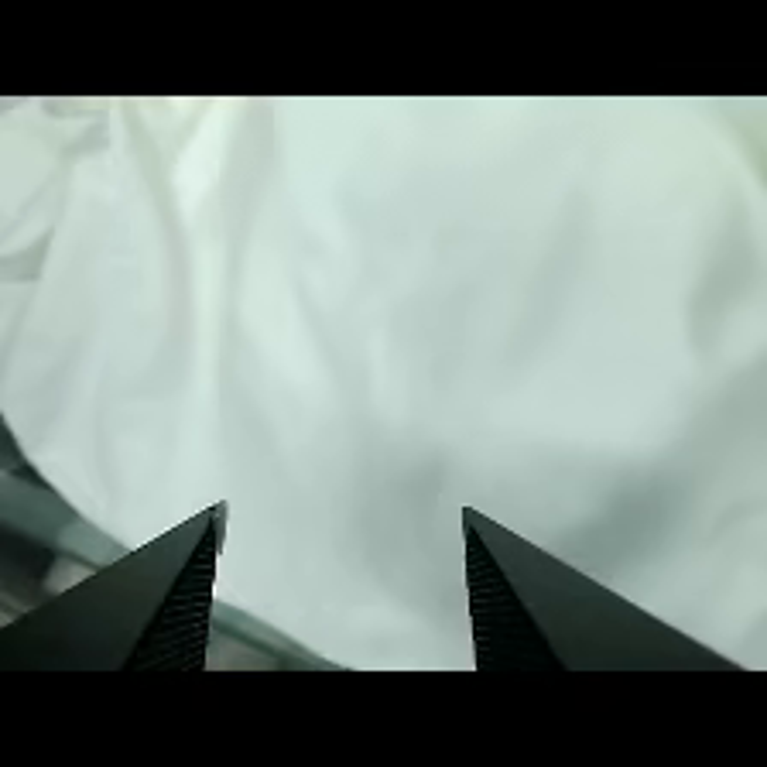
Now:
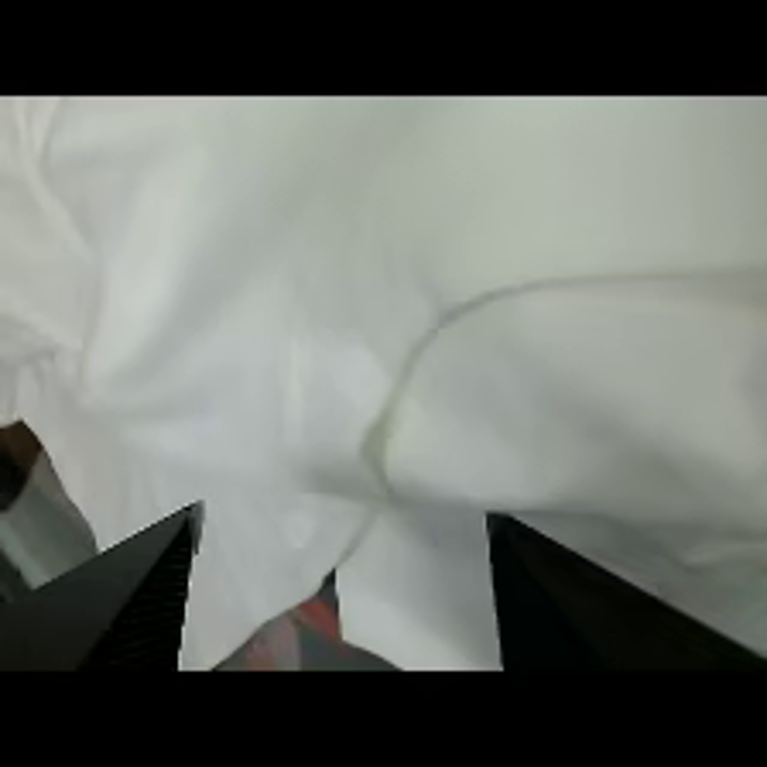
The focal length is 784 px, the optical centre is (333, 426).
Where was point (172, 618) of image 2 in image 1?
on the gripper
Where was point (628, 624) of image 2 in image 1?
on the gripper
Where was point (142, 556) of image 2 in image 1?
on the gripper
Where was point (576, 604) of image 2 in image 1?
on the gripper
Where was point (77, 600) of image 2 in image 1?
on the gripper
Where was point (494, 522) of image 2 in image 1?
on the gripper
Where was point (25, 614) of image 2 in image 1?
on the gripper
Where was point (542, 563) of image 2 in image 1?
on the gripper
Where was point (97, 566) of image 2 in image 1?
on the gripper
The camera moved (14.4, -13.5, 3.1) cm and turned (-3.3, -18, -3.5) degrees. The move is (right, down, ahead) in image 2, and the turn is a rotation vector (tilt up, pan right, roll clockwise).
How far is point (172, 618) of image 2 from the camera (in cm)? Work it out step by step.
In image 1: it moves with the camera, so can't triangulate
Depth by eye ≈ 18.1 cm
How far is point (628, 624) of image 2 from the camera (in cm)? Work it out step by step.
In image 1: it moves with the camera, so can't triangulate
Depth by eye ≈ 13.5 cm
